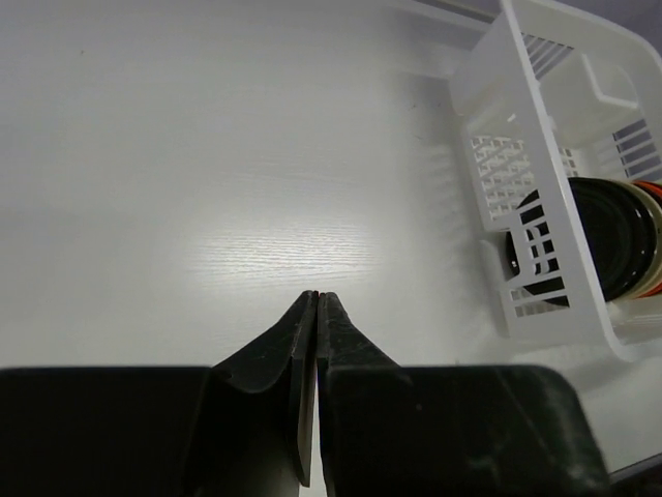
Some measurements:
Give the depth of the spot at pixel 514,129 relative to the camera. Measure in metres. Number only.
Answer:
0.576
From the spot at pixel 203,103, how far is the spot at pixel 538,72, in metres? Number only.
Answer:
0.508
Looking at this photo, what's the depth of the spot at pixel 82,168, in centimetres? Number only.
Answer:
35.5
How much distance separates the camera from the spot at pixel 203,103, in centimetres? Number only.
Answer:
42.2
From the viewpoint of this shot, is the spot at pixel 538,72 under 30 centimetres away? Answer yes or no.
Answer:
No
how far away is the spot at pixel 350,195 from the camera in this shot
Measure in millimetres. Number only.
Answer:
463
